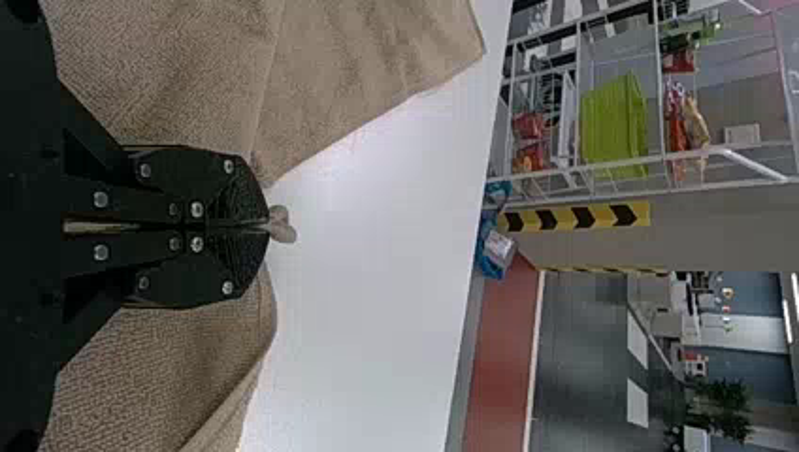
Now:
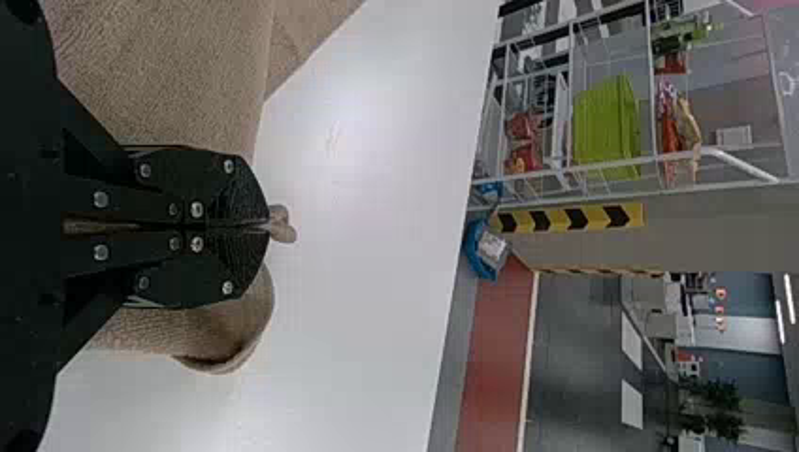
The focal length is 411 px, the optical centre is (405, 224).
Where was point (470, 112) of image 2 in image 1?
[484, 113]
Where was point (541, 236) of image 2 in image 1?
[548, 235]
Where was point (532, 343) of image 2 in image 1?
[538, 342]
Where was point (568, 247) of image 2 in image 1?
[574, 246]
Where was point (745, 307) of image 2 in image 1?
[752, 307]
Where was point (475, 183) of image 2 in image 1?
[483, 183]
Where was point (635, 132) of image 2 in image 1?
[643, 131]
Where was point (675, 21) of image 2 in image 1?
[683, 20]
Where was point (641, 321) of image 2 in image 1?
[647, 320]
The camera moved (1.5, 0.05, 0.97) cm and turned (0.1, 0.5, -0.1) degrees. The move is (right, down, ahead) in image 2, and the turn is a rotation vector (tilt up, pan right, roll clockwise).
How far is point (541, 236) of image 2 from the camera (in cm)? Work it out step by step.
Same point in image 1: (548, 235)
Lens distortion: small
Corrected for the turn = (548, 235) rotated by (-0.1, -0.5, 0.1) degrees = (544, 236)
Parallax in x = 544 - 541 = 3 px, too small to triangulate
Estimated depth ~ 238.6 cm
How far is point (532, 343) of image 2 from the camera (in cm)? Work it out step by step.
Same point in image 1: (538, 342)
Lens distortion: small
Corrected for the turn = (538, 342) rotated by (-0.1, -0.5, 0.1) degrees = (534, 343)
Parallax in x = 534 - 532 = 2 px, too small to triangulate
Estimated depth ~ 297.8 cm
